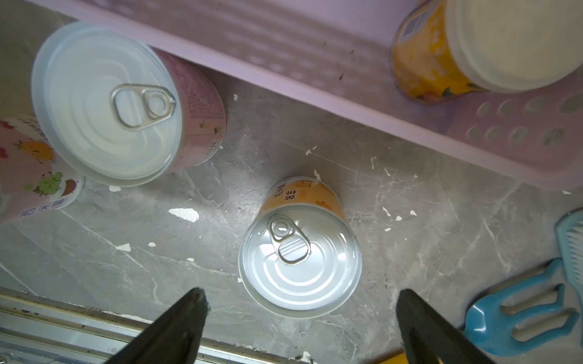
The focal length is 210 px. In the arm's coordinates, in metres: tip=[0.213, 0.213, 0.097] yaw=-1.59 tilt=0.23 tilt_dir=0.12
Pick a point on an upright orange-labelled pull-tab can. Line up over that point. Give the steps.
Upright orange-labelled pull-tab can: at (299, 267)
Spot straight below the gripper: (300, 256)
Error right in the image ≈ -0.001 m
Error up in the image ≈ -0.008 m
Image right, in the arm's axes = (cos(yaw), sin(yaw)) = (cos(-1.59), sin(-1.59)) = (-0.019, -1.000)
Image up, in the arm's axes = (-sin(yaw), cos(yaw)) = (1.000, -0.019)
Move = error right · image right + error up · image up = -0.001 · (-0.019, -1.000) + (-0.008) · (1.000, -0.019) = (-0.008, 0.001) m
New position = tip + move = (0.213, 0.213) + (-0.008, 0.001) = (0.205, 0.214) m
Length of the move = √((-0.008)² + 0.001²) = 0.008 m
Lined up to begin with (within 0.02 m)? 0.008 < 0.02, so yes
